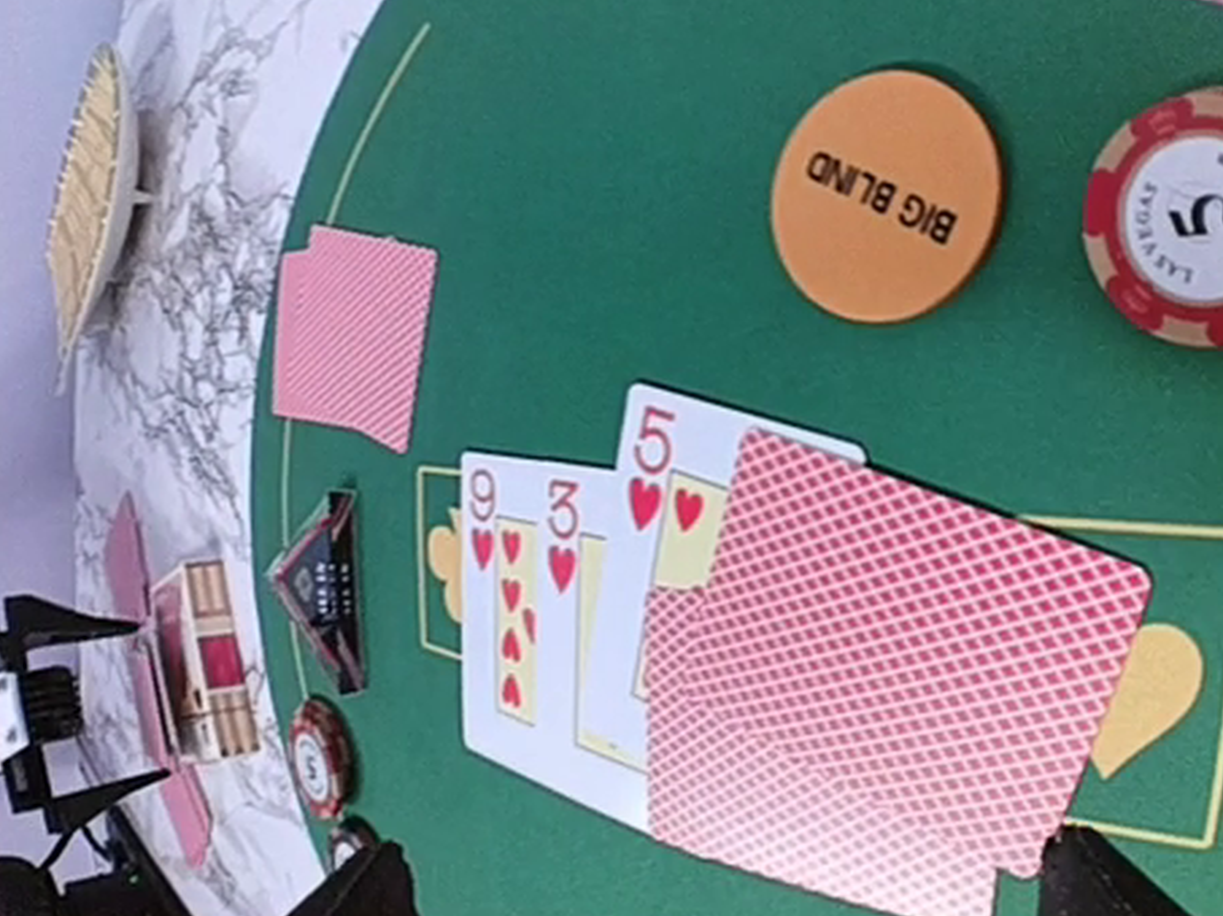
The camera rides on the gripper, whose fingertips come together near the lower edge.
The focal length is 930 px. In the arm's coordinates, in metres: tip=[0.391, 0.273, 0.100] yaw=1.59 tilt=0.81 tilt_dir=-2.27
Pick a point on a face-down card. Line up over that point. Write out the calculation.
Face-down card: pixel (894, 676)
Where the gripper would land: (1008, 723)
Offset right in the image ≈ -0.023 m
Offset up in the image ≈ 0.006 m
Image right, in the arm's axes = (cos(yaw), sin(yaw)) = (cos(1.59), sin(1.59)) = (-0.019, 1.000)
Image up, in the arm's axes = (-sin(yaw), cos(yaw)) = (-1.000, -0.019)
Move = offset right × image right + offset up × image up = -0.023 × (-0.019, 1.000) + 0.006 × (-1.000, -0.019) = (-0.006, -0.023) m
New position = tip + move = (0.391, 0.273) + (-0.006, -0.023) = (0.385, 0.250) m
Length of the move = √((-0.006)² + (-0.023)²) = 0.024 m
Lined up already (within 0.02 m)? 0.024 ≥ 0.02, so no
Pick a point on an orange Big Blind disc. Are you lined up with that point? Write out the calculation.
Orange Big Blind disc: pixel (884, 195)
Where the gripper would land: (1008, 723)
Offset right in the image ≈ -0.020 m
Offset up in the image ≈ 0.097 m
Image right, in the arm's axes = (cos(yaw), sin(yaw)) = (cos(1.59), sin(1.59)) = (-0.019, 1.000)
Image up, in the arm's axes = (-sin(yaw), cos(yaw)) = (-1.000, -0.019)
Move = offset right × image right + offset up × image up = -0.020 × (-0.019, 1.000) + 0.097 × (-1.000, -0.019) = (-0.097, -0.022) m
New position = tip + move = (0.391, 0.273) + (-0.097, -0.022) = (0.294, 0.251) m
Length of the move = √((-0.097)² + (-0.022)²) = 0.099 m
Lined up (within 0.02 m)? 0.099 ≥ 0.02, so no
